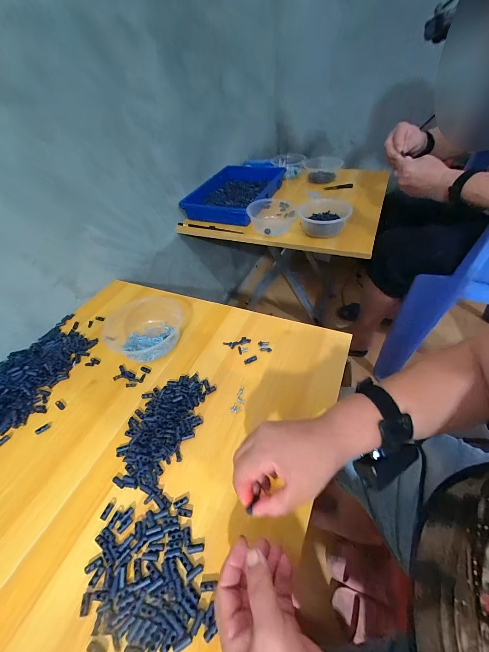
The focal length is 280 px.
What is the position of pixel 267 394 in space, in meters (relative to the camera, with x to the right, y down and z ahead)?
(0.036, 0.107, 0.429)

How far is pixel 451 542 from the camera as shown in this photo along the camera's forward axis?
0.235 metres

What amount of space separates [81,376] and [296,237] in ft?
1.858

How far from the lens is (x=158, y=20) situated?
62.2 centimetres

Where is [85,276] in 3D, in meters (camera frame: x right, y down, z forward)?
(-0.350, -0.108, 0.609)

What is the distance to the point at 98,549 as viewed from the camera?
31.1cm

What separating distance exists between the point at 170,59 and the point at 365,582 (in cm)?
133.4

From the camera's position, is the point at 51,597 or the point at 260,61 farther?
the point at 260,61

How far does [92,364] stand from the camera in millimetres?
494

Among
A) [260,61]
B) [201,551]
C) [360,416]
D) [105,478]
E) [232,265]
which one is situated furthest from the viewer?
[232,265]

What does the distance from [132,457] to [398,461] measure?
0.328 metres

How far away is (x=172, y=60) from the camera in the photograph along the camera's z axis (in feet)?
2.372

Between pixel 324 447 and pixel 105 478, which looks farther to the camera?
pixel 105 478

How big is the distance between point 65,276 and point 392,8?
2.368ft

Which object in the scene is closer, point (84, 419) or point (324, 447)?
point (324, 447)

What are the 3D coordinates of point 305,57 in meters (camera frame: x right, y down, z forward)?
(0.133, -0.584, 0.599)

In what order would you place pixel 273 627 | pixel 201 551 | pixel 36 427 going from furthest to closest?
pixel 36 427
pixel 201 551
pixel 273 627

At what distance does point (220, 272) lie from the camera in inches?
45.25

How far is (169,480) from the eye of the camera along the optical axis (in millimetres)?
357

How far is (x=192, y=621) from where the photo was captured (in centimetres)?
26.6

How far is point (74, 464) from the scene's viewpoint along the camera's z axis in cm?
38.1

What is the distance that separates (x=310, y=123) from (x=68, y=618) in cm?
130.6

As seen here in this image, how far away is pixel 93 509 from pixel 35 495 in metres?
0.089
